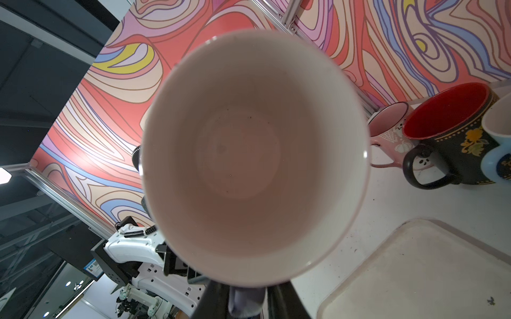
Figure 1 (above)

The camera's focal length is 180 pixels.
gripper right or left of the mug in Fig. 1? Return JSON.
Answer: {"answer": "left"}
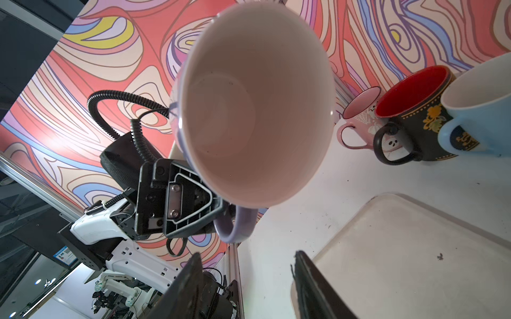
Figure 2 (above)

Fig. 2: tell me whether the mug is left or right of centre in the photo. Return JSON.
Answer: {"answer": "right"}
